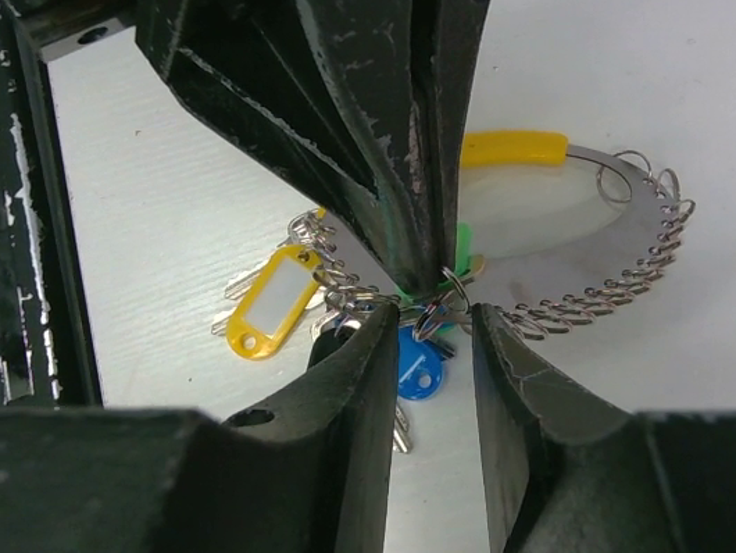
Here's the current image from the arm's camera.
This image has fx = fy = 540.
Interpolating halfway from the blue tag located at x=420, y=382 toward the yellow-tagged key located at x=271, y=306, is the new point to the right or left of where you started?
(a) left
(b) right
(a)
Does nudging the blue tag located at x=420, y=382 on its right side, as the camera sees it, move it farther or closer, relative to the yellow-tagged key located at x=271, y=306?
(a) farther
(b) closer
(b)
